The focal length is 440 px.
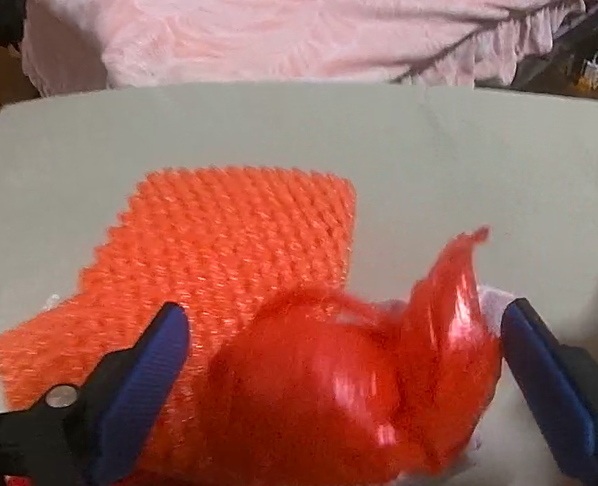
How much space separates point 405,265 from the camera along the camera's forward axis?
195mm

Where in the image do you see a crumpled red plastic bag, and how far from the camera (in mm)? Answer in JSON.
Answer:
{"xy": [345, 390], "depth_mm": 90}

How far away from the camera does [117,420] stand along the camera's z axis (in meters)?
0.076

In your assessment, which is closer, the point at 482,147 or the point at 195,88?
the point at 482,147

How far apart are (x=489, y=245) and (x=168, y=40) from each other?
14.93 inches

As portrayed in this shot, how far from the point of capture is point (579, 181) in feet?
0.737

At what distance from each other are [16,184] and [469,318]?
29.3cm

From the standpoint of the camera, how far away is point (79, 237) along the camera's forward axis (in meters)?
0.219

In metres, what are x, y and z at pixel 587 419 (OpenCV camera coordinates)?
(0.050, 0.034, 0.062)

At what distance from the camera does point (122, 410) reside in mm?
78

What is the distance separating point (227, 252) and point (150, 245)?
28 mm

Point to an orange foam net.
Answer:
[230, 247]

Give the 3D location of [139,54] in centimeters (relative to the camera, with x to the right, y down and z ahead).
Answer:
(-17.4, -19.2, 41.0)

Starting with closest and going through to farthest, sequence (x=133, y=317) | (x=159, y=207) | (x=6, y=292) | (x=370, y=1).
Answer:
1. (x=133, y=317)
2. (x=159, y=207)
3. (x=6, y=292)
4. (x=370, y=1)

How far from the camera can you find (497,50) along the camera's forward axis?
2.405 feet

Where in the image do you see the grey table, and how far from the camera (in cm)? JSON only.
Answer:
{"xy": [487, 161], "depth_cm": 24.0}

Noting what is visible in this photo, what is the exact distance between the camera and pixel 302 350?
0.321 ft

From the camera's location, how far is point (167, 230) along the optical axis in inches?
6.19

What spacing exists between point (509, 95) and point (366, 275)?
0.209m

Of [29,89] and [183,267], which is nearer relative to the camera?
[183,267]
